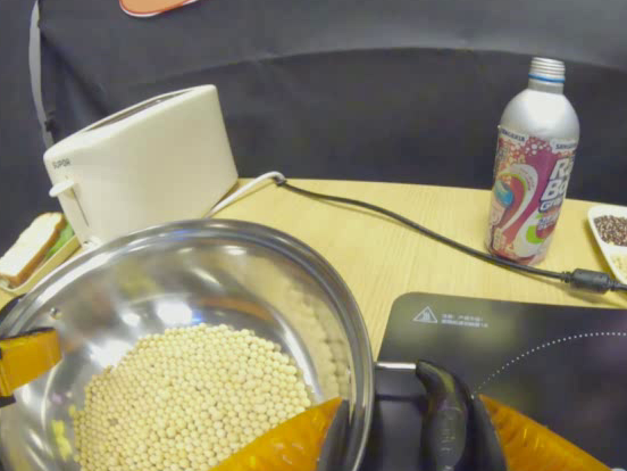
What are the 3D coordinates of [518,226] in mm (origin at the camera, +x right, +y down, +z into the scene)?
(172, -11, 275)

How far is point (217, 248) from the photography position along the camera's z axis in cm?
24.6

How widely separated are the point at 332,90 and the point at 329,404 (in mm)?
517

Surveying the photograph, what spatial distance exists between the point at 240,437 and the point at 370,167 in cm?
50.2

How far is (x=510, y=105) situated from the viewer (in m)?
0.248

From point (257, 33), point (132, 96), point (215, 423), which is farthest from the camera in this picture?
point (132, 96)

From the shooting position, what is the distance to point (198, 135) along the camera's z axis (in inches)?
16.49

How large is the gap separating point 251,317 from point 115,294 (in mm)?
116

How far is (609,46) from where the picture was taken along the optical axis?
326 millimetres

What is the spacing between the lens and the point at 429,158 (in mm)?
540

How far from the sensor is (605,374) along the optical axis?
134 mm

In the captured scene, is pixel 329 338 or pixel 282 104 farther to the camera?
pixel 282 104

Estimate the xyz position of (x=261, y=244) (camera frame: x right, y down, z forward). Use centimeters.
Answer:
(-3.3, 0.6, 22.8)

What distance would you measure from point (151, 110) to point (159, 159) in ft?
0.200

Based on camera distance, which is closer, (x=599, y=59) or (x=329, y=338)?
(x=329, y=338)

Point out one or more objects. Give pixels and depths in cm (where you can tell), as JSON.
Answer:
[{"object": "power cable", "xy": [412, 228]}, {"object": "drink bottle", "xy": [534, 171], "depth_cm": 24.2}]

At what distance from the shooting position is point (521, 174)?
0.821 ft

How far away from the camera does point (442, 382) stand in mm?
128
